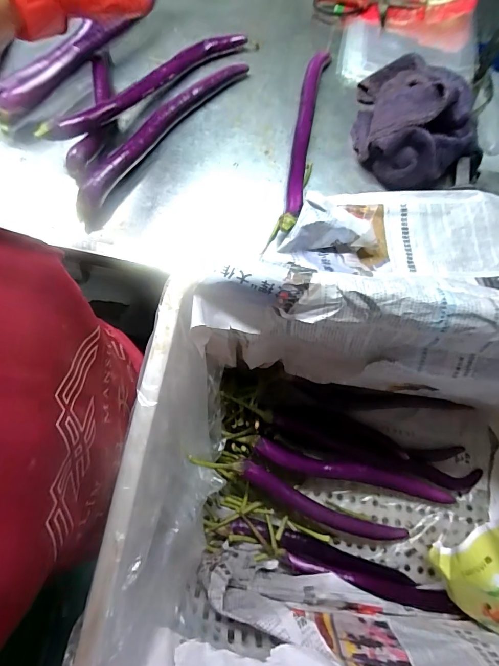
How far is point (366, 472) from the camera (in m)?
0.56
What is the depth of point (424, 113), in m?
0.46
